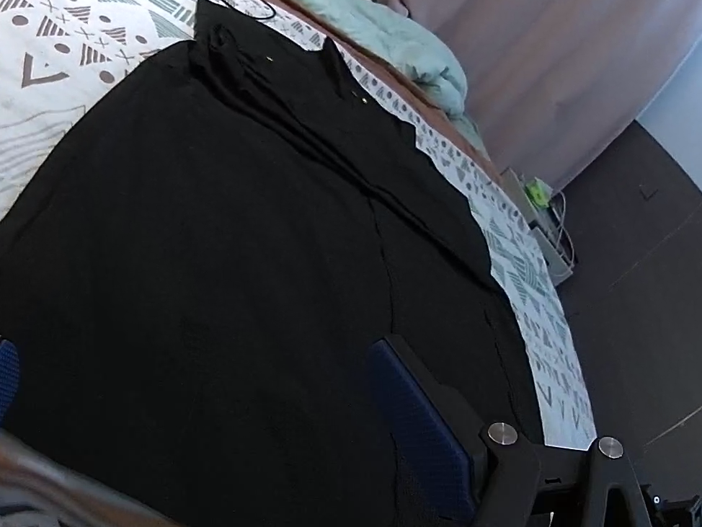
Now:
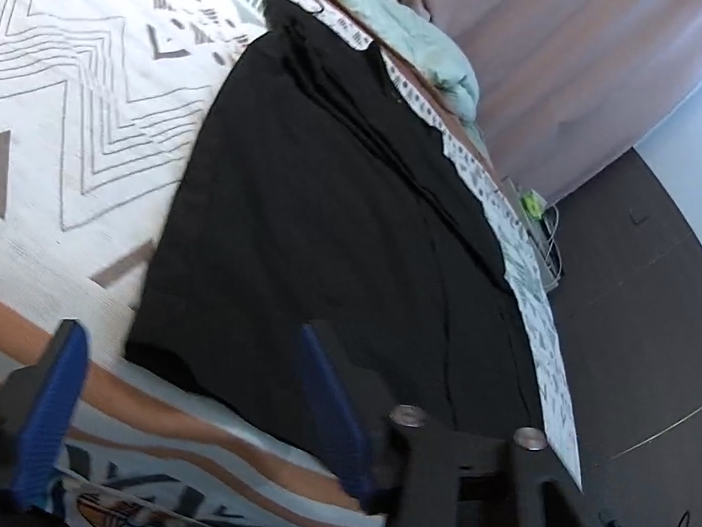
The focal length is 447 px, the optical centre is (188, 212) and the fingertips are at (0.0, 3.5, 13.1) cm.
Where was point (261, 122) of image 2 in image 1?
[137, 137]
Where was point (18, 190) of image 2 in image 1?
out of view
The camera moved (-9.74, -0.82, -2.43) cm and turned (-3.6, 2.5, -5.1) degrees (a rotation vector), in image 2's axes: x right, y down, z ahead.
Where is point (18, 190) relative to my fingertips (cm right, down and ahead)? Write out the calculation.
In image 1: out of view, so can't triangulate
Depth by eye ≈ 18.0 cm
Right of the camera ≈ -7.2 cm
Down from the camera ≈ -0.9 cm
From the fingertips = (right, down, depth) - fingertips = (-7.2, -0.9, 18.0) - (0.0, 3.5, 13.1) = (-7.2, -4.4, 4.9) cm
Between the fingers? no
